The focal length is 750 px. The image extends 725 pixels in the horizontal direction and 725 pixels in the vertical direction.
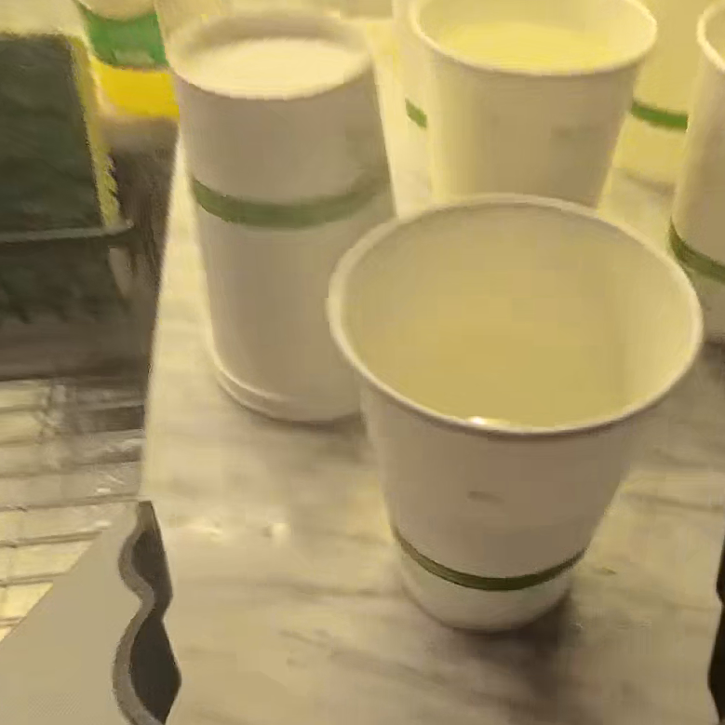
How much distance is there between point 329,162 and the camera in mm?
263

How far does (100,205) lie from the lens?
50.6 centimetres

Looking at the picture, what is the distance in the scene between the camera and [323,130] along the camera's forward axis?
0.26m

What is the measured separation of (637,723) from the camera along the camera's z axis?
0.674 feet

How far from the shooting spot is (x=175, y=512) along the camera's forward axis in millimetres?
285

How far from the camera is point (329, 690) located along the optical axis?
0.22 metres

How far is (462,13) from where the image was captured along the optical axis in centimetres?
33.8

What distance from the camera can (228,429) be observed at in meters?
0.32
